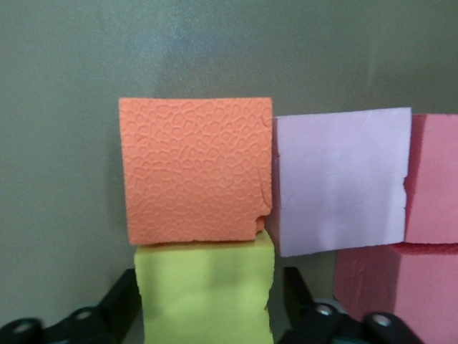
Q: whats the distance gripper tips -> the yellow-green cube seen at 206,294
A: The yellow-green cube seen at 206,294 is 45 millimetres away.
